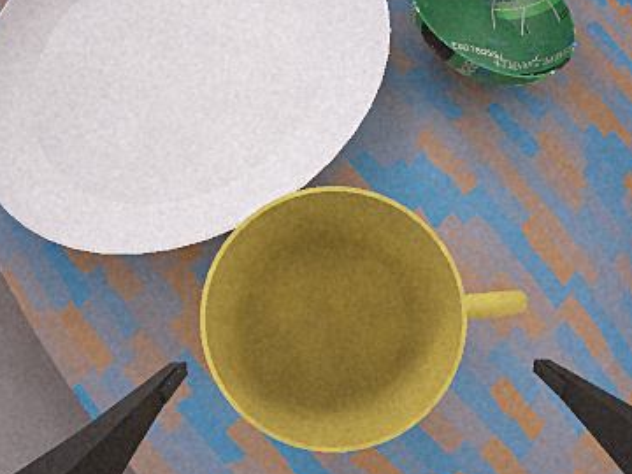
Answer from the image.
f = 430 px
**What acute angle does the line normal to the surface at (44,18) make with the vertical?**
About 33 degrees.

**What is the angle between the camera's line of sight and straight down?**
About 11 degrees.

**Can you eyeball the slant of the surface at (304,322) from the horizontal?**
About 0 degrees.

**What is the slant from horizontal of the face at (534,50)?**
About 45 degrees.

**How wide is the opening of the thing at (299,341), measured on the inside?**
About 0.088 metres.

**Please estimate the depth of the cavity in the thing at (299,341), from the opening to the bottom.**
About 0.071 metres.

